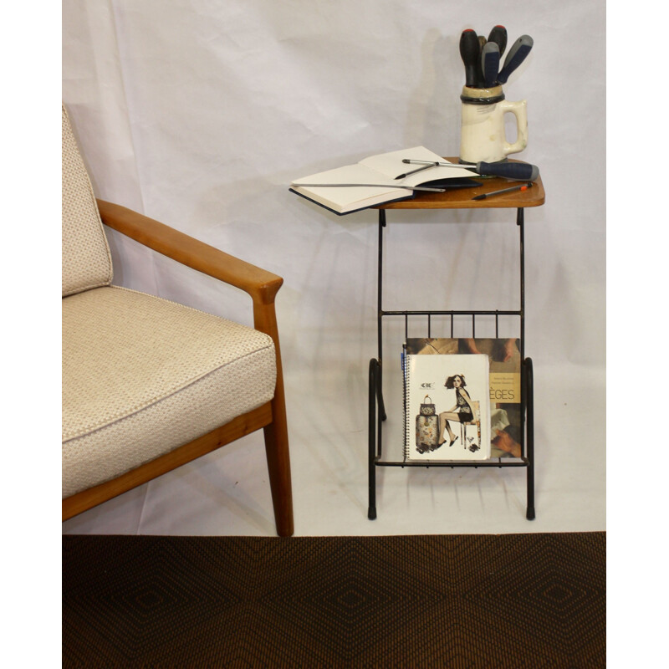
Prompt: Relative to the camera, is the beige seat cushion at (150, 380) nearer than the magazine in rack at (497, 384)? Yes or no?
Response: yes

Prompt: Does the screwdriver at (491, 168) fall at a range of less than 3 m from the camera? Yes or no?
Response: yes

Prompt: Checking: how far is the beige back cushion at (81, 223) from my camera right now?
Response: 2.16 m

